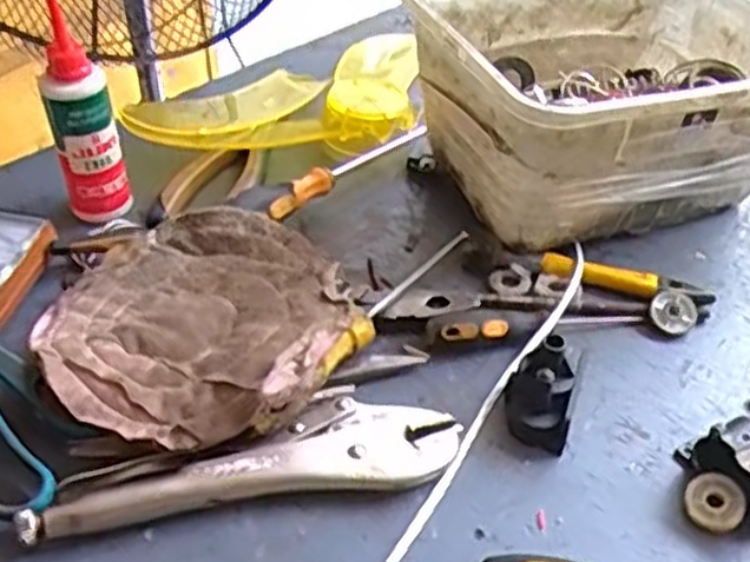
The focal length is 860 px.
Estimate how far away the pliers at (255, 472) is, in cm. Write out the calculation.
Opposite edges: (19, 514), (459, 448)
Actual size parallel to the image plane ≈ 23.3 cm
Size in pixels = √((459 − 19)² + (514 − 448)²) = 445 px
Depth = focal length × actual size / size in pixels = 860 × 23.3 / 445 = 45.0 cm
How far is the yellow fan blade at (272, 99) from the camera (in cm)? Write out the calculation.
Opposite edges: (122, 126), (416, 43)
Actual size parallel to the image plane ≈ 24.8 cm
Size in pixels = √((416 − 122)² + (126 − 43)²) = 305 px
Depth = focal length × actual size / size in pixels = 860 × 24.8 / 305 = 69.9 cm
